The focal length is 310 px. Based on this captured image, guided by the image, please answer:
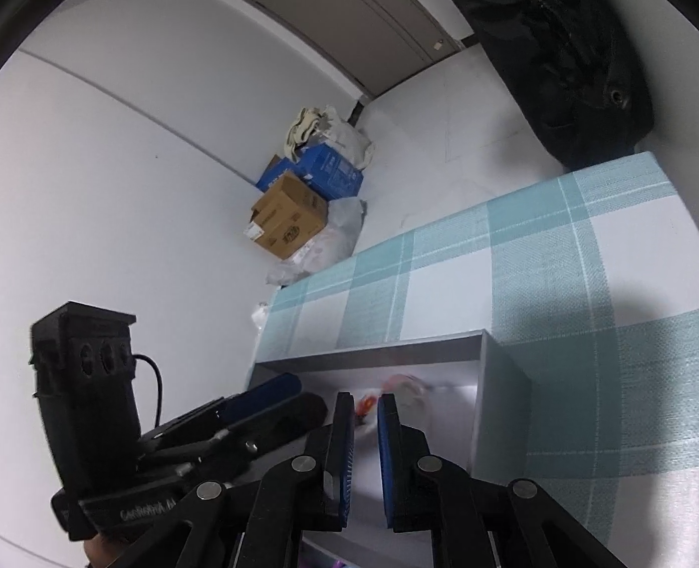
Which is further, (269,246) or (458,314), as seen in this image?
(269,246)

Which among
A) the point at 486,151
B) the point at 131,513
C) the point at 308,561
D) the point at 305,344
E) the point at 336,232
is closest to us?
the point at 131,513

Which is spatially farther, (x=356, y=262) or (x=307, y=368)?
(x=356, y=262)

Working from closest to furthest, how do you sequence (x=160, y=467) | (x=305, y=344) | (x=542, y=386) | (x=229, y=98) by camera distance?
(x=160, y=467), (x=542, y=386), (x=305, y=344), (x=229, y=98)

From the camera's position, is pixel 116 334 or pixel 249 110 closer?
pixel 116 334

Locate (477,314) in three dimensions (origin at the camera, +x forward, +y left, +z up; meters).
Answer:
(0.176, -0.078, -0.017)

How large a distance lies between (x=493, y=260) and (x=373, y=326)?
106 millimetres

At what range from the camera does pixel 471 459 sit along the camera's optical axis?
0.259 ft

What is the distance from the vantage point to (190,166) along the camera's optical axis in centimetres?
110.1

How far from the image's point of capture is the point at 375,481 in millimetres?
157

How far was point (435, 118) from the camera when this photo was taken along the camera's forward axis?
1.281m

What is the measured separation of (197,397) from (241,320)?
33.7cm

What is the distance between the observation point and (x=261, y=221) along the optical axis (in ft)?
3.633

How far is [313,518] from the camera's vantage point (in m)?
0.057

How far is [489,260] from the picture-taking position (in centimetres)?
18.9

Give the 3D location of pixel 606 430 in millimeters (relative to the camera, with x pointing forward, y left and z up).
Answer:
(87, -111, -59)

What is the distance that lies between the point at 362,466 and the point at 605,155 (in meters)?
0.387

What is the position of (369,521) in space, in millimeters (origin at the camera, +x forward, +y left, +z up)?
(142, -10, -139)

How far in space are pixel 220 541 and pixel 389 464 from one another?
48mm

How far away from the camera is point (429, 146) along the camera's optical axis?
1182 millimetres

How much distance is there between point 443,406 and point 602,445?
88 millimetres

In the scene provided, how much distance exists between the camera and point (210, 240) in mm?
1110

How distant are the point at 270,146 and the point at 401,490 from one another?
1636mm
